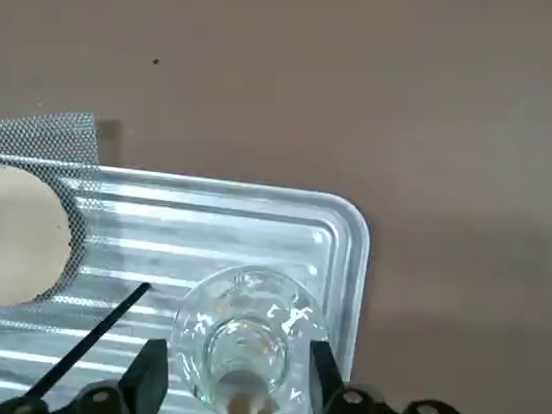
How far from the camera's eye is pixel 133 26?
9.29 inches

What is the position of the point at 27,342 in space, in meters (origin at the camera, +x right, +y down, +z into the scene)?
(-0.156, 0.085, 0.240)

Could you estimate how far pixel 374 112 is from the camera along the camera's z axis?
0.237 metres

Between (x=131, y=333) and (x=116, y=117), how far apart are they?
5.19 inches

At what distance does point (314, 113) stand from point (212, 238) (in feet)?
0.309

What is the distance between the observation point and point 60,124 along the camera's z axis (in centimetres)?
22.4

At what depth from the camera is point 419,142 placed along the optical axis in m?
0.237

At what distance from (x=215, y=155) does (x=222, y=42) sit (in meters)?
0.065

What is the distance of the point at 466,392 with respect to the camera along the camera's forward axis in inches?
9.56

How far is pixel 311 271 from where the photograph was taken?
237 millimetres

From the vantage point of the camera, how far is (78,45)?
237mm

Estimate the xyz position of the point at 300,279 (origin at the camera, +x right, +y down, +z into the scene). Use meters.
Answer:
(0.015, 0.043, 0.237)

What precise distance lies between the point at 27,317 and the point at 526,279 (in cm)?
30.3

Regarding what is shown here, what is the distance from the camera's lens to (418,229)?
0.239 meters

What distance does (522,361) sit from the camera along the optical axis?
24.2 cm

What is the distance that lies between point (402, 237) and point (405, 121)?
0.067m

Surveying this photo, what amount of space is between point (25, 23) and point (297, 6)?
0.528ft

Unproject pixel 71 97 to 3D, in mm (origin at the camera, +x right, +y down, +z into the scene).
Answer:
(-122, -65, 238)
